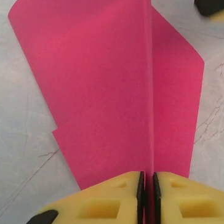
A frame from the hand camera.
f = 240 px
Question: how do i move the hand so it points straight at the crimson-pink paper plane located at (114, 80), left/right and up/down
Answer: Slide 0.019 m left and 0.017 m up.

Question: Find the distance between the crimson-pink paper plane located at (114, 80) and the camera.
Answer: Close to 0.140 m.

